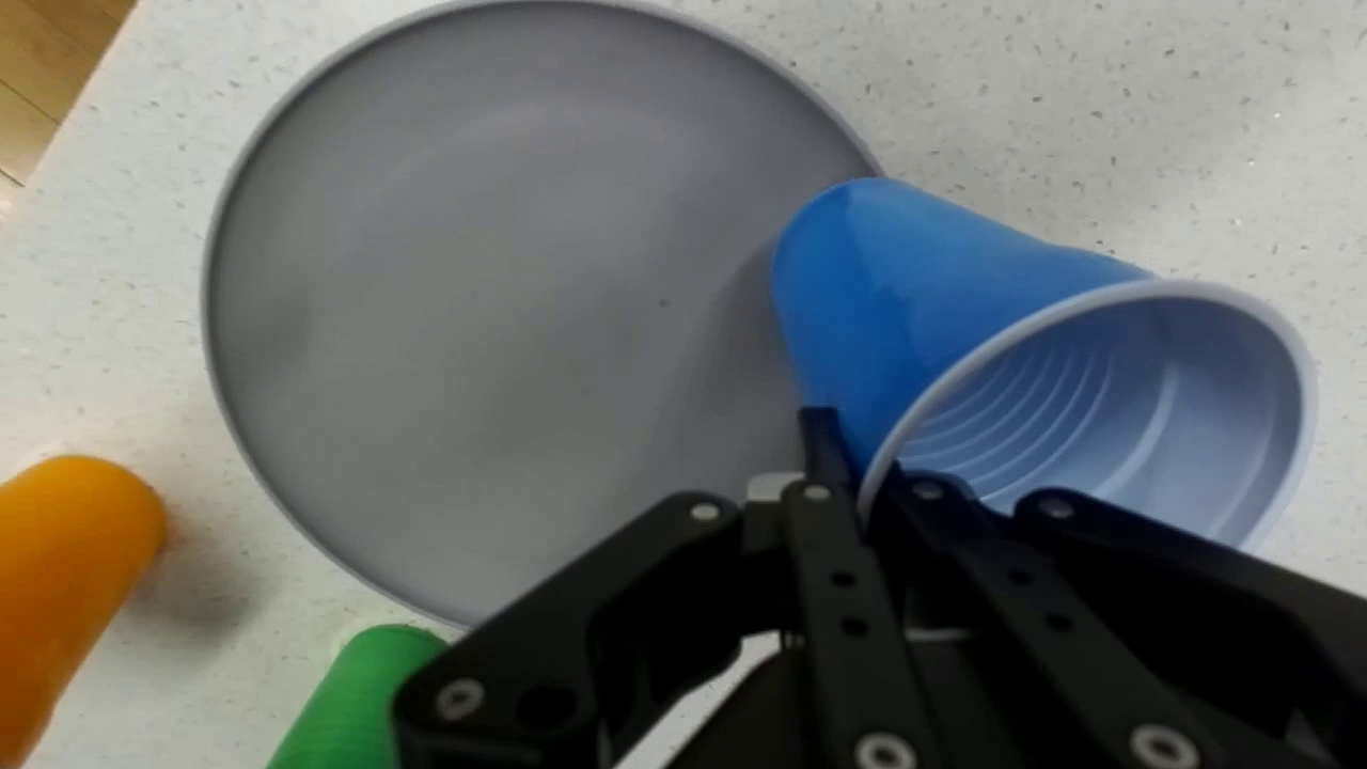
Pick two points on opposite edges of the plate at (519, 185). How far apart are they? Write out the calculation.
Actual size ≈ 25.2 cm
Edge pixels: (229, 421), (845, 127)
Apparent size = sqrt((845 - 229)^2 + (421 - 127)^2) = 683 px
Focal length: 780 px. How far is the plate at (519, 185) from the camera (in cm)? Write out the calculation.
Depth = focal length * actual size / apparent size = 780 * 25.2 / 683 = 28.8 cm
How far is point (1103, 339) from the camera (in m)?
0.18
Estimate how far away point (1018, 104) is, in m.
0.26
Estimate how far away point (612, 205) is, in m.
0.27
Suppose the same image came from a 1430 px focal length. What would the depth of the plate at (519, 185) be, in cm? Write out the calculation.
Depth = focal length * actual size / apparent size = 1430 * 25.2 / 683 = 52.8 cm
